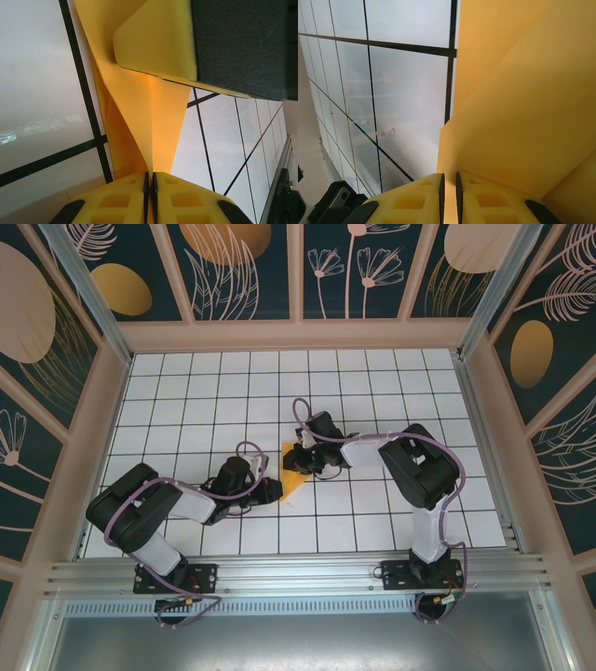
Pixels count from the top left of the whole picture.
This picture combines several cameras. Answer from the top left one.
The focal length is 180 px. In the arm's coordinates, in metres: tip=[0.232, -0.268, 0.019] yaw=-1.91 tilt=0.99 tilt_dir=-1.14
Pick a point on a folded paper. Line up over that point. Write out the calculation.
Folded paper: pixel (139, 107)
Where the gripper would land: (134, 177)
Gap right in the image ≈ -0.003 m
Gap up in the image ≈ 0.038 m
Image right, in the arm's axes = (cos(yaw), sin(yaw)) = (cos(-1.91), sin(-1.91)) = (-0.333, -0.943)
Image up, in the arm's axes = (-sin(yaw), cos(yaw)) = (0.943, -0.333)
Move = gap right × image right + gap up × image up = -0.003 × (-0.333, -0.943) + 0.038 × (0.943, -0.333) = (0.037, -0.010) m
Target = tip + move = (0.232, -0.268) + (0.037, -0.010) = (0.269, -0.278) m
Length of the move = √(0.037² + (-0.010)²) = 0.038 m
Lined up to begin with (within 0.02 m)? 0.038 ≥ 0.02, so no
